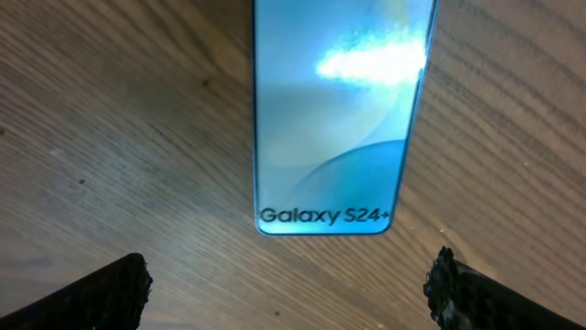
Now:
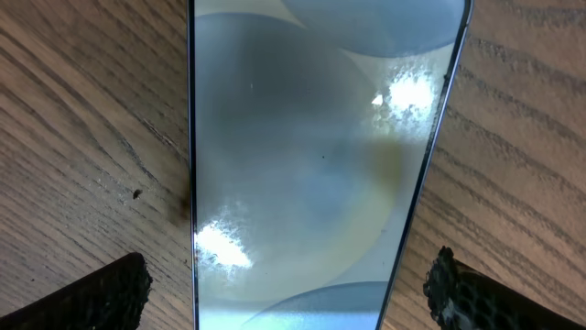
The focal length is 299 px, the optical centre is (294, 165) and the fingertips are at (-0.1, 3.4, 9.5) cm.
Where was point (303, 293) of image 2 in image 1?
[338, 156]
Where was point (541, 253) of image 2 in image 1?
[523, 115]
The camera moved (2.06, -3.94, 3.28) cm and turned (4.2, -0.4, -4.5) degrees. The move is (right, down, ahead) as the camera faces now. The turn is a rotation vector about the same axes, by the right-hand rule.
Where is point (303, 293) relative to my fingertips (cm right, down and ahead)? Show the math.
In image 1: (338, 156)
Lens distortion: small
Corrected for the turn = (338, 156) rotated by (-4.2, 0.4, 4.5) degrees = (340, 181)
Shift in y = 181 - 293 = -112 px
Pixels from centre = 181 - 165 = 16 px
Depth = (focal length * move down - pixels from centre * move ahead) / shift = (299 * (-3.94) - 16 * 3.28) / (-112) = (-1178.06 - 52.48) / (-112) = -1230.54 / (-112) = 11.0 cm
Right of the camera = (x - centre x) * depth / focal length = (303 - 294) * 11.0 / 299 = 0.3 cm
Down from the camera = (y - centre y) * depth / focal length = (293 - 165) * 11.0 / 299 = 4.7 cm
From the fingertips = (right, down, depth) - fingertips = (0.3, 4.7, 11.0) - (-0.1, 3.4, 9.5) = (0.4, 1.3, 1.5) cm
Would the fingertips close on that exact spot? no
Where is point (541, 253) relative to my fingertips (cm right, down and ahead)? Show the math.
In image 1: (523, 115)
Lens distortion: small
Corrected for the turn = (523, 115) rotated by (-4.2, 0.4, 4.5) degrees = (527, 155)
Shift in y = 155 - 253 = -98 px
Pixels from centre = 155 - 165 = -10 px
Depth = (focal length * move down - pixels from centre * move ahead) / shift = (299 * (-3.94) - (-10) * 3.28) / (-98) = (-1178.06 - (-32.8)) / (-98) = -1145.26 / (-98) = 11.7 cm
Right of the camera = (x - centre x) * depth / focal length = (541 - 294) * 11.7 / 299 = 9.7 cm
Down from the camera = (y - centre y) * depth / focal length = (253 - 165) * 11.7 / 299 = 3.4 cm
From the fingertips = (right, down, depth) - fingertips = (9.7, 3.4, 11.7) - (-0.1, 3.4, 9.5) = (9.8, 0.0, 2.2) cm
Would the fingertips close on that exact spot? no
